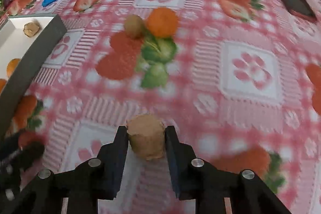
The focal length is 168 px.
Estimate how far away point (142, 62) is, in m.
0.18
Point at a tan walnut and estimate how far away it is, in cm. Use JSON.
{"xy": [146, 137], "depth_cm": 10.1}
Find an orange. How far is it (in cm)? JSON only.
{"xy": [162, 22], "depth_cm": 16.5}
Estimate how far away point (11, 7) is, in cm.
29.5
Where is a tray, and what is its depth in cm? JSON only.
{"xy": [8, 76], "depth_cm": 17.0}
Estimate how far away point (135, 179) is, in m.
0.12
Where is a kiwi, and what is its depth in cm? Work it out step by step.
Location: (134, 26)
Endpoints: (123, 26), (145, 26)
Size in the image = 145 - 123 = 22 px
Physical size: about 2.5 cm
Depth = focal length * physical size / size in the image = 168 * 2.5 / 22 = 19.1 cm
